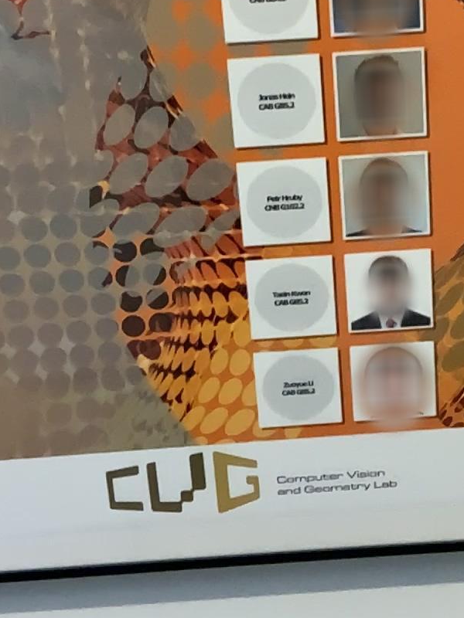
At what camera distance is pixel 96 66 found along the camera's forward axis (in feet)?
3.27

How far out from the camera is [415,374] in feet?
3.61

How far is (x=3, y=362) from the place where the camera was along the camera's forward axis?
112cm

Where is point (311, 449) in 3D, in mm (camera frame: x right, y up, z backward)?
(72, -127, -1136)

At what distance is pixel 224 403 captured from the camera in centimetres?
112

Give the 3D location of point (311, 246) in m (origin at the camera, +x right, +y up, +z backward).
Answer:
(0.07, 0.05, -1.06)

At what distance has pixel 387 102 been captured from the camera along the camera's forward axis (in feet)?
3.27

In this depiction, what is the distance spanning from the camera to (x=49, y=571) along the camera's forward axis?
1.22 m

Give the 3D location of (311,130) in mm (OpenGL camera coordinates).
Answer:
(65, 147, -1011)

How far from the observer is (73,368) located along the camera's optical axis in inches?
43.9

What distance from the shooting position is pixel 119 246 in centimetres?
106

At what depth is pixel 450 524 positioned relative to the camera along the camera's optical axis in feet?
3.82
